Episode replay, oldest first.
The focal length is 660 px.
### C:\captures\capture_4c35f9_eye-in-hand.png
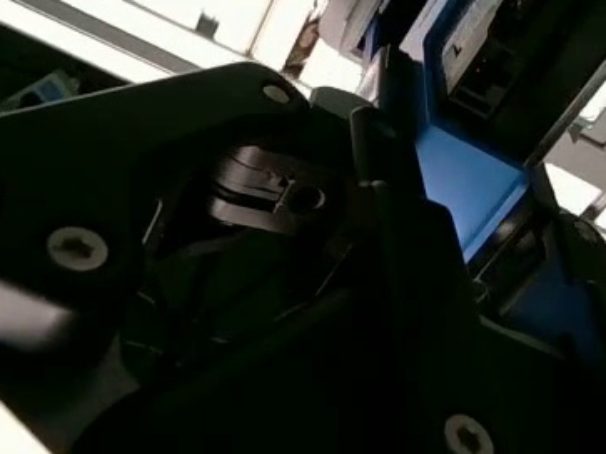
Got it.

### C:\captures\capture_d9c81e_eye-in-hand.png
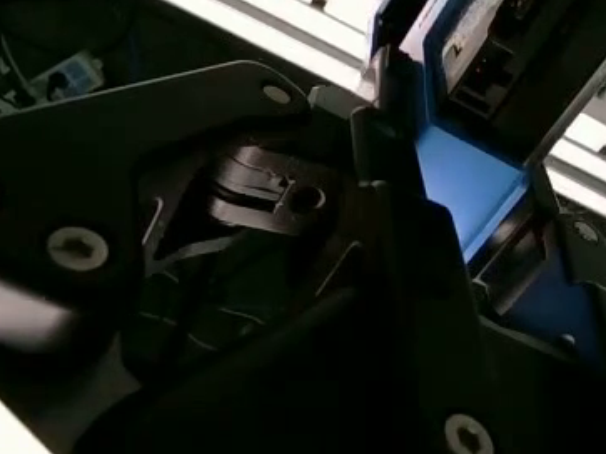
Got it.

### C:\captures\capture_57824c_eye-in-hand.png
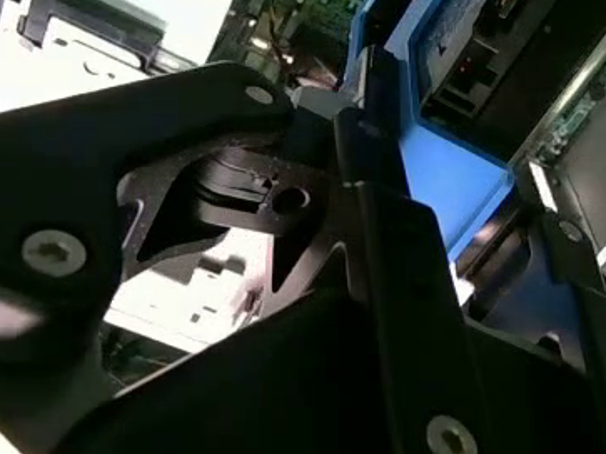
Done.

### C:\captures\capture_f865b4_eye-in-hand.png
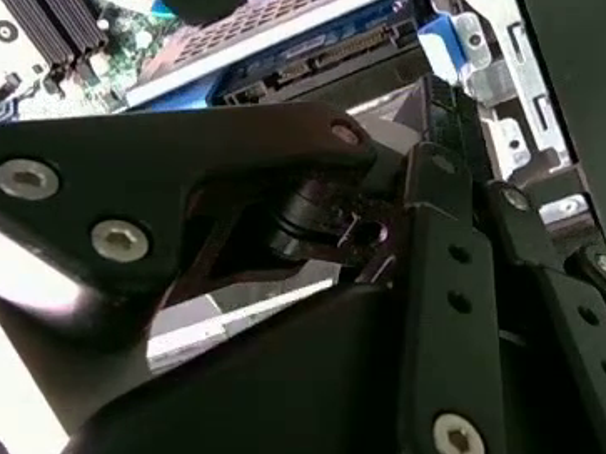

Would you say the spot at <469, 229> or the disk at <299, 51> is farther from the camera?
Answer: disk at <299, 51>
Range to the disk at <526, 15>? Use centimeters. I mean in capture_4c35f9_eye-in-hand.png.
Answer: 11.9
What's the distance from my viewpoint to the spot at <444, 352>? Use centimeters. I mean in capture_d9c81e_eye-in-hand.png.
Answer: 7.5
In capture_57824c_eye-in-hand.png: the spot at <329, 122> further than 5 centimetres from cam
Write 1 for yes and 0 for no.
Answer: 1
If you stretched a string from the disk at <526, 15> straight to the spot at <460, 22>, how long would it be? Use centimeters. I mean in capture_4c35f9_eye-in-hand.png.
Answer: 2.3
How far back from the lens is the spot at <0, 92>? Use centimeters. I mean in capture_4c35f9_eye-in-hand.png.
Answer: 126.7
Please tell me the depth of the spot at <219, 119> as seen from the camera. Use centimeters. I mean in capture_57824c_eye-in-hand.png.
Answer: 10.0
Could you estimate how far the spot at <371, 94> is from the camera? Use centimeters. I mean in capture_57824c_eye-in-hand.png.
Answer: 13.3
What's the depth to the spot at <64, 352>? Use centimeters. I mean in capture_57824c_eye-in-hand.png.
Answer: 7.3
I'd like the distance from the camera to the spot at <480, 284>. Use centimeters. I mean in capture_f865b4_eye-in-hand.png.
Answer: 8.9
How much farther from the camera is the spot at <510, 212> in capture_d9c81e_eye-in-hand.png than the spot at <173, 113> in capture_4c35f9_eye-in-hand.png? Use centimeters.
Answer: 3.5
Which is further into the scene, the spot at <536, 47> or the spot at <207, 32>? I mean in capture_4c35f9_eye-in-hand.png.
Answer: spot at <207, 32>
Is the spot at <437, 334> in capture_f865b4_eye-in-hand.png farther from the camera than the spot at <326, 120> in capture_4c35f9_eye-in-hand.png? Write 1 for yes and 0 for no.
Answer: 0
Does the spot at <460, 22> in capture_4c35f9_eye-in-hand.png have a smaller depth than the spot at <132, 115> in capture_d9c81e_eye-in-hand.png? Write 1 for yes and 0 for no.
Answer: 0
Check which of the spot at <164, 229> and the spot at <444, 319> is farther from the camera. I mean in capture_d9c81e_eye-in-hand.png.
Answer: spot at <164, 229>
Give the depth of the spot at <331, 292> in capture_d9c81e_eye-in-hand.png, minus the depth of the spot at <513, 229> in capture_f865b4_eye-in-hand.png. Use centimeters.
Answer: -2.6
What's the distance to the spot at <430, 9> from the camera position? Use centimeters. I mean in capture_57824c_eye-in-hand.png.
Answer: 14.8
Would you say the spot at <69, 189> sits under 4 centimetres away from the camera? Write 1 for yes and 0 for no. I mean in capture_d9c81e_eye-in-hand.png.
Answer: 0
